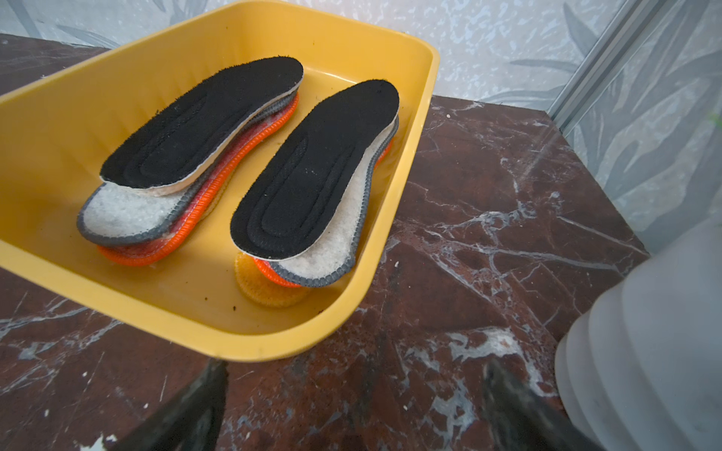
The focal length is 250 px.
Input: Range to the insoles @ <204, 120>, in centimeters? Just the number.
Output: 21.7
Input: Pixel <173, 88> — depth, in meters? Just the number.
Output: 0.251
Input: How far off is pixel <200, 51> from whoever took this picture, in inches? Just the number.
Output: 10.5
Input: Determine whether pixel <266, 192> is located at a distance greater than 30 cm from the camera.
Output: no
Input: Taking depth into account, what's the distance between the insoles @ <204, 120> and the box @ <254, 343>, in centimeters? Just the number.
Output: 19.8
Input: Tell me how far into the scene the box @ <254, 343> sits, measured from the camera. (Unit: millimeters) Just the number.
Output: 93
